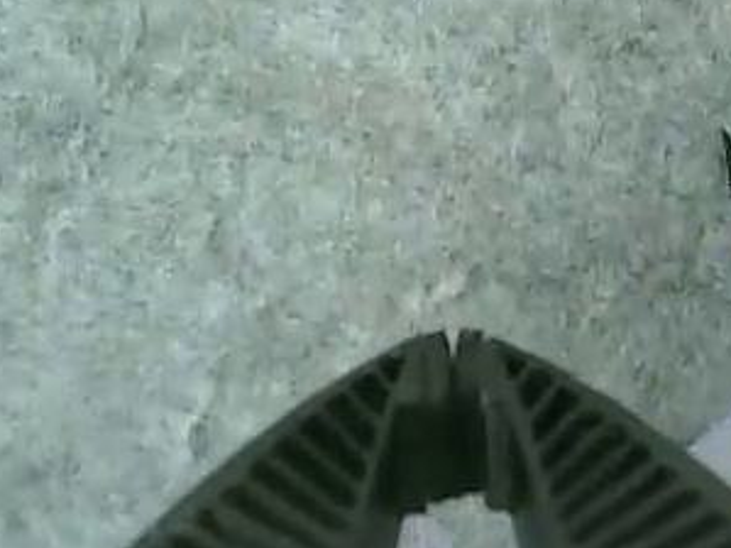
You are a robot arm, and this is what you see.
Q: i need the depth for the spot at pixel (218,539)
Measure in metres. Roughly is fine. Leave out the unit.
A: 0.10
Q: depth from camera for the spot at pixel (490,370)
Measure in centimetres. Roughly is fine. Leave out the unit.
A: 12
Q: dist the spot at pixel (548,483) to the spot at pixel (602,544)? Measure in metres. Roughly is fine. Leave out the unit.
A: 0.01
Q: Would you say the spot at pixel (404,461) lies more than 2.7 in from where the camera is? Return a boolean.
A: true
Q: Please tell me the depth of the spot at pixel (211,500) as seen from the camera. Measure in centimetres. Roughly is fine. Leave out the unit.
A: 10
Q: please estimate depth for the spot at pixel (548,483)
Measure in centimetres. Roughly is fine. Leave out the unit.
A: 10
